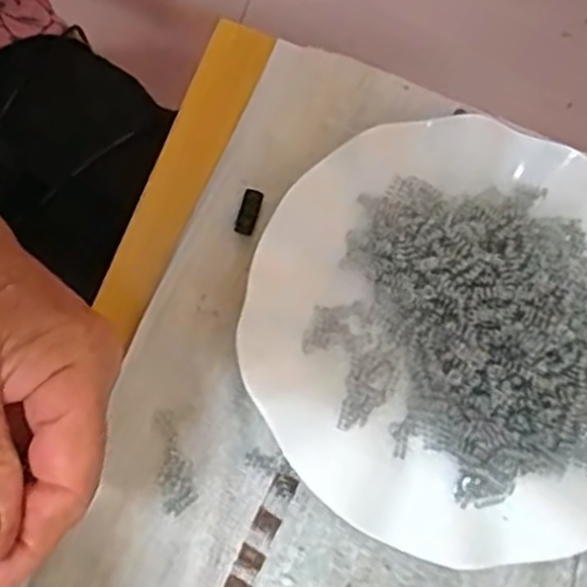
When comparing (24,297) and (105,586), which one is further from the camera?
(105,586)

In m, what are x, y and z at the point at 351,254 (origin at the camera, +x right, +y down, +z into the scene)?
(0.026, -0.018, 0.354)

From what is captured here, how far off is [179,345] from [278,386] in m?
0.048

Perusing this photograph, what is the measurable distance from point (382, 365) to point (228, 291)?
7.6cm

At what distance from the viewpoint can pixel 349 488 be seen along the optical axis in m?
0.335

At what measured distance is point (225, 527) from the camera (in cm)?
34.0

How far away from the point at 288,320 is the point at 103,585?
0.136 m

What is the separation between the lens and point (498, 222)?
36.1cm

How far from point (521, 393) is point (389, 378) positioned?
0.177ft

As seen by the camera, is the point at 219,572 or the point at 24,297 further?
the point at 219,572

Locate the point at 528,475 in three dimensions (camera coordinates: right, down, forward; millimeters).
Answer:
(95, 74, 347)

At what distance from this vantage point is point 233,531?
34.1cm

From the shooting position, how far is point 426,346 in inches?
13.90

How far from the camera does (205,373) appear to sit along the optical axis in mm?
346

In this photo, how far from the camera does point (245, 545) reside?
34.4 cm

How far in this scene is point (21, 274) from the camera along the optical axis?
0.788ft

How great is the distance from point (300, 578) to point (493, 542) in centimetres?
8.0

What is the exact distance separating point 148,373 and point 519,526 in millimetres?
165

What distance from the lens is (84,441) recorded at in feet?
0.772

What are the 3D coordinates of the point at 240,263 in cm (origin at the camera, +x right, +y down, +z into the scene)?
(-2.5, -1.4, 35.6)
